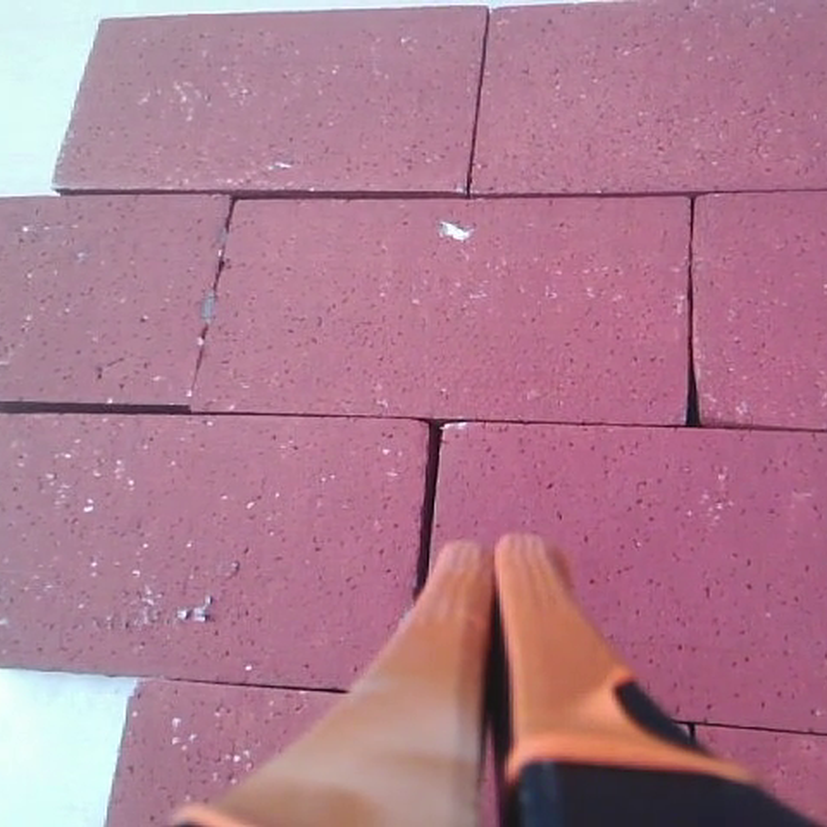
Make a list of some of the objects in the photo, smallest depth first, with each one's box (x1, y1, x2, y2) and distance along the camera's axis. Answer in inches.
- red brick: [107, 681, 339, 827]; 14.3 in
- red brick: [196, 198, 689, 424]; 16.0 in
- red brick: [55, 9, 486, 193]; 18.4 in

